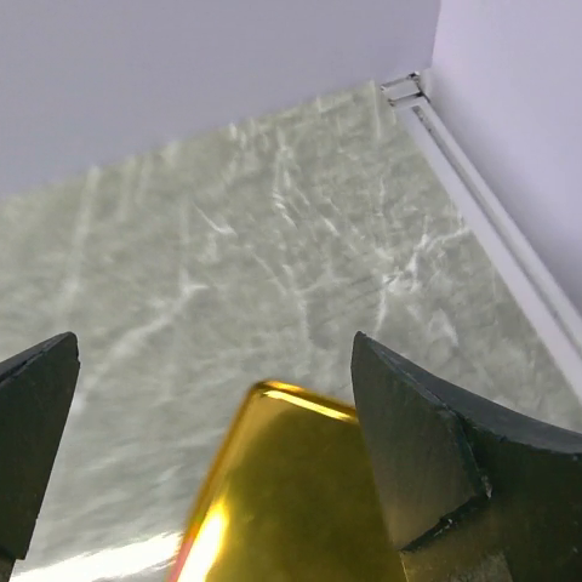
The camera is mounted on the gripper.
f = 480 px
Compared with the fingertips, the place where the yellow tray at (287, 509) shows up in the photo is lower.
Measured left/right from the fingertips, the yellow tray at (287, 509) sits 4.6 cm to the right.
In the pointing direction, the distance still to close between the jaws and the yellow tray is 1.2 cm.
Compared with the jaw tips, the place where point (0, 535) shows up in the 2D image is lower.
